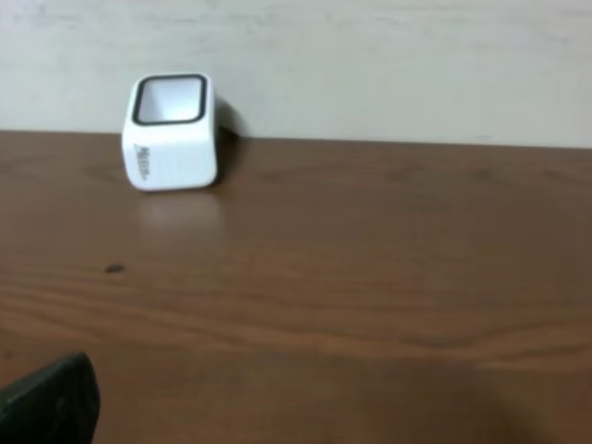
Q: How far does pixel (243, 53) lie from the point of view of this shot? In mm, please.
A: I'd say 579 mm.
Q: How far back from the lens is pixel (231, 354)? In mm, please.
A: Somewhere near 329 mm.
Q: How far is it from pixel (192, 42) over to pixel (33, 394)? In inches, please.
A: Approximately 22.0 in.
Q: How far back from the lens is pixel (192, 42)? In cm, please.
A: Pixel (192, 42) sits about 58.4 cm away.
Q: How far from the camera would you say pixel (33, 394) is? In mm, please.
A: Roughly 82 mm from the viewpoint.
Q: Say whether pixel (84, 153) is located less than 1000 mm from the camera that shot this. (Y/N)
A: Y
